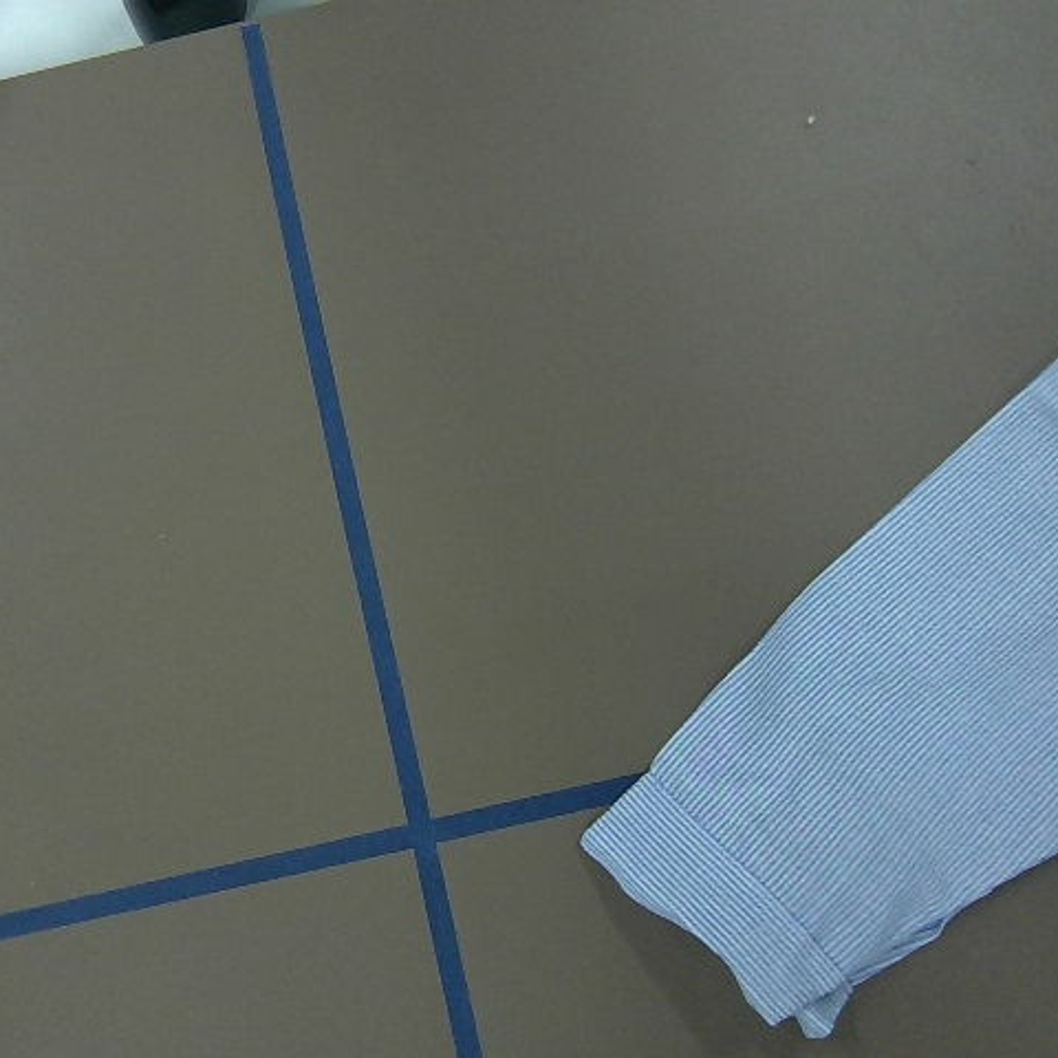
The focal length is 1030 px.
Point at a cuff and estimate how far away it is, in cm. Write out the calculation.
Location: (673, 869)
Opposite edges: (701, 938), (756, 882)
Span in the image = √((756 − 701)² + (938 − 882)²) = 78 px
Actual span ≈ 3.2 cm
Depth = focal length × actual span / span in the image = 1030 × 3.2 / 78 = 42.3 cm
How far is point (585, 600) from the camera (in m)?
0.447
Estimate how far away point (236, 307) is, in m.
0.485
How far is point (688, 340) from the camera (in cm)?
46.7
